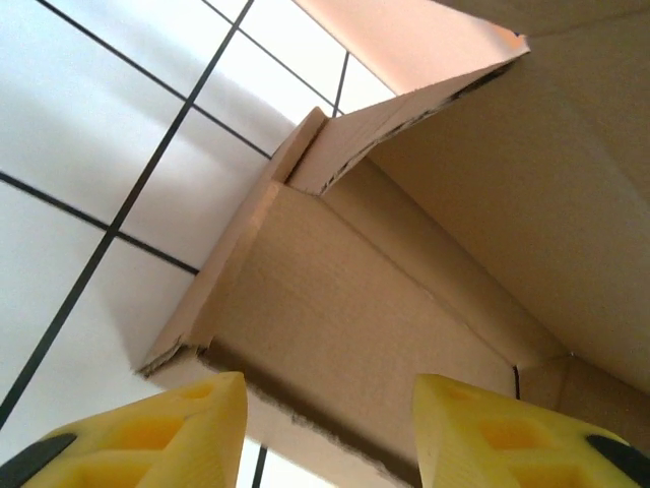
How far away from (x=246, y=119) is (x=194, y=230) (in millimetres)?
97

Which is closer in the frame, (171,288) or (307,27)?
(171,288)

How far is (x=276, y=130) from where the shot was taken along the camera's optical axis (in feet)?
0.920

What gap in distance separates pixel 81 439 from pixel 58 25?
22.3 cm

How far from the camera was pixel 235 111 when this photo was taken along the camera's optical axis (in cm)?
26.2

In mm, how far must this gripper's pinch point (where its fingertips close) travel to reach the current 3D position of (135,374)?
104

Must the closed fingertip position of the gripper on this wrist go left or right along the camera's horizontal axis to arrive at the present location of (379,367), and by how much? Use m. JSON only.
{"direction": "right", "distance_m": 0.032}

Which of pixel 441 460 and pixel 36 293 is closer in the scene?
pixel 441 460

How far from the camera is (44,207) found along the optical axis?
164mm

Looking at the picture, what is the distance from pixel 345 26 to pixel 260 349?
0.359 metres

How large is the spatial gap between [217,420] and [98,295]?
11.9 centimetres

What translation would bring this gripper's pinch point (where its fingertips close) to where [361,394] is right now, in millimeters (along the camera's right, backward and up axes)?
(20, -130, -49)

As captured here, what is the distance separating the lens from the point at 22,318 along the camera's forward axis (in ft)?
0.475

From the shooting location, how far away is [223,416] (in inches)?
2.97

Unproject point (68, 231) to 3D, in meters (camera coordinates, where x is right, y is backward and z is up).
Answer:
(-0.107, -0.167, 0.006)

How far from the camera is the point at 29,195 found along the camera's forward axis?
0.163 m

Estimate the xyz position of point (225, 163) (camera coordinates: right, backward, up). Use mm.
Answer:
(-58, -238, 49)

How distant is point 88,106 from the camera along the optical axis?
0.644 feet

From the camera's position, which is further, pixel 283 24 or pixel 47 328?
pixel 283 24

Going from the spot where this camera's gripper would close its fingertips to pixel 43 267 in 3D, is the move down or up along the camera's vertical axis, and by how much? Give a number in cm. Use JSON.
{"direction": "up", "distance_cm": 2.6}

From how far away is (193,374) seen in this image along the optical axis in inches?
5.74

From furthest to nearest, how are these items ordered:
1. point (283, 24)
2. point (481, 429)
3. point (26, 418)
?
1. point (283, 24)
2. point (26, 418)
3. point (481, 429)

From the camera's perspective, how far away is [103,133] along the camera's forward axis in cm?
19.5

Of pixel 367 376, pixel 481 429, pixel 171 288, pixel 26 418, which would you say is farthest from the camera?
pixel 367 376

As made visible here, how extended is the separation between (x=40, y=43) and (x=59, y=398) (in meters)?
0.167

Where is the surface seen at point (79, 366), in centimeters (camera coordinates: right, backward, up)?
(-9.2, -15.0, -4.5)
